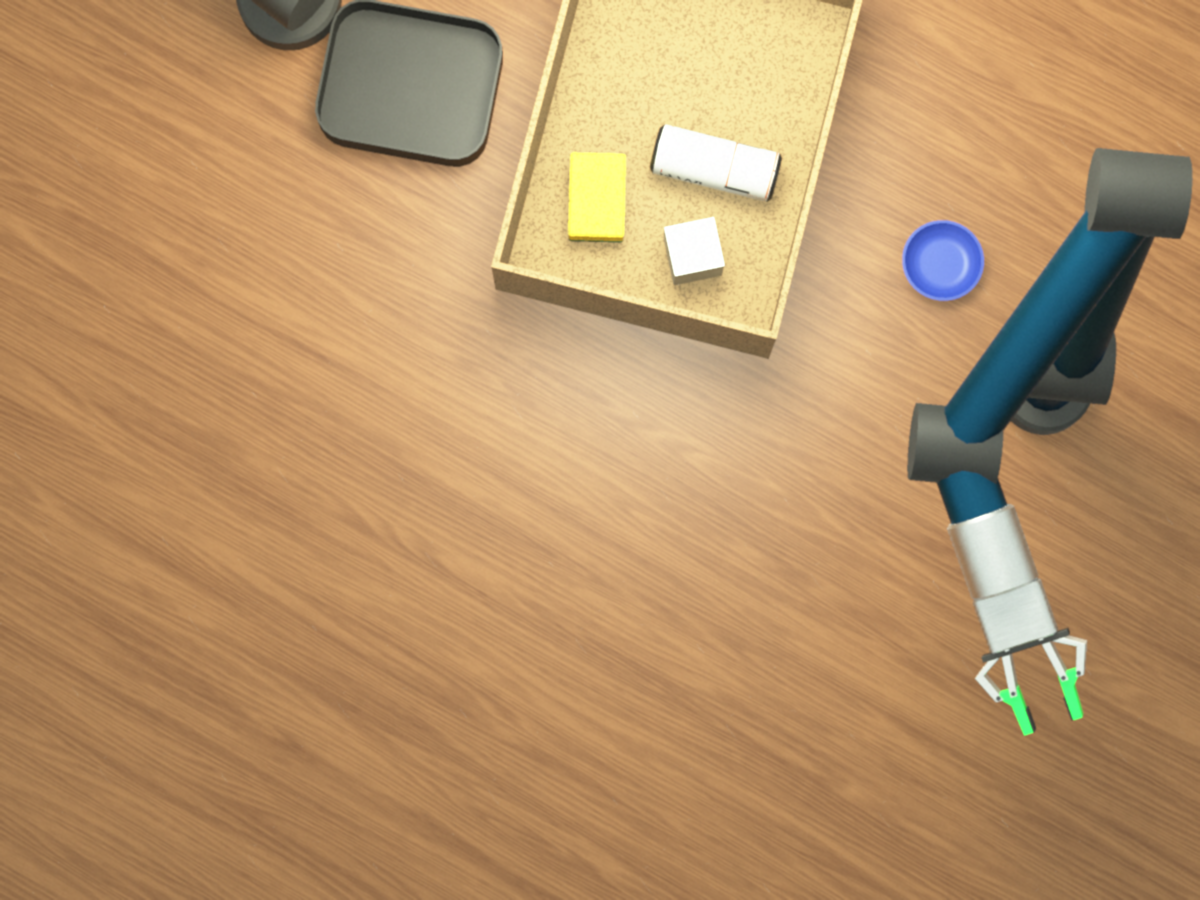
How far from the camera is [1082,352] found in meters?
2.644

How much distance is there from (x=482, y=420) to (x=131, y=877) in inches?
23.56

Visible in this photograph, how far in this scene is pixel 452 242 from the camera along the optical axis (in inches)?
114.45

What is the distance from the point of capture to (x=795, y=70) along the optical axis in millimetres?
2930

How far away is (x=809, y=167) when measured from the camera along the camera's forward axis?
2.916 m

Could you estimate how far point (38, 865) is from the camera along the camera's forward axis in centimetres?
281.7

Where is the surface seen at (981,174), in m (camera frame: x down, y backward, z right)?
(-0.295, -2.919, 0.409)

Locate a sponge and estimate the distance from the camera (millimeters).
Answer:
(597, 197), 2880 millimeters

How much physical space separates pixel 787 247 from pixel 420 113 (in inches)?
16.50

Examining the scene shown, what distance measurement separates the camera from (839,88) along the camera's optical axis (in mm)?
2808

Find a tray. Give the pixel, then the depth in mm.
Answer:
(409,82), 2928 mm

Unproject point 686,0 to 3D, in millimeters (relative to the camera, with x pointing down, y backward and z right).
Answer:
(-486, -2941, 93)

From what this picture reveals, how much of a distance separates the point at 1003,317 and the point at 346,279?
0.701 m

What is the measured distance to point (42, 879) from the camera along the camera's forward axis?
2.815m

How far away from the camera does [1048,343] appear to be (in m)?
2.495

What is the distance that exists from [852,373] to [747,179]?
0.767 ft
